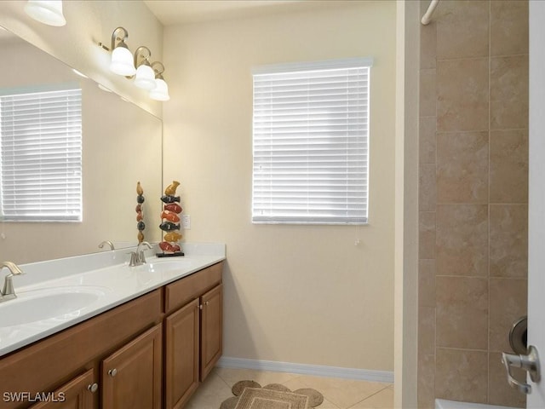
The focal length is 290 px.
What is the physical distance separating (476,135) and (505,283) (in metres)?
0.62

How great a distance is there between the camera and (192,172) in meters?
2.39

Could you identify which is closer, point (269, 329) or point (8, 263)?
point (8, 263)

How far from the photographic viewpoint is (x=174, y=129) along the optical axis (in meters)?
2.43

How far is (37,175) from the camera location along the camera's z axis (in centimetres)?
142

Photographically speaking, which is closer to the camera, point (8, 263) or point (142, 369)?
point (8, 263)

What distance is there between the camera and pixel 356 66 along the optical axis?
84.3 inches

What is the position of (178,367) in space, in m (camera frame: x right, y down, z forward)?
(-0.52, 0.90, 1.62)

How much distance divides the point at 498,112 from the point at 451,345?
38.9 inches

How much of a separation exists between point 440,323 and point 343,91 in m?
1.65

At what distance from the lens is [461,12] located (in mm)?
1226

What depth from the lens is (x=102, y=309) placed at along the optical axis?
106cm

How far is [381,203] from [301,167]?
646mm

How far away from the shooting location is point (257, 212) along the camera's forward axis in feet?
7.56

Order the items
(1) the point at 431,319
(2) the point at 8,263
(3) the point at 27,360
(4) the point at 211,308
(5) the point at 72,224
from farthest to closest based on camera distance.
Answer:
1. (4) the point at 211,308
2. (5) the point at 72,224
3. (1) the point at 431,319
4. (2) the point at 8,263
5. (3) the point at 27,360

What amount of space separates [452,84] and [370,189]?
3.23 ft

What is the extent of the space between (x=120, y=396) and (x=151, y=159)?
1.61 metres

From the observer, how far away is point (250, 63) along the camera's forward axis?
2.30m

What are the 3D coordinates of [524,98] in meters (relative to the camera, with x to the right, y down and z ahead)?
(1.00, -0.42, 1.17)

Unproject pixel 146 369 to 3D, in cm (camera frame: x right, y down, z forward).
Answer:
(-58, 76, 135)

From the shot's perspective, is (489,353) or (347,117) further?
(347,117)

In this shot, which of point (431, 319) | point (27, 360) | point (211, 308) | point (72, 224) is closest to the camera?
point (27, 360)

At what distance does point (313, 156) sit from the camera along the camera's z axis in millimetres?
2223
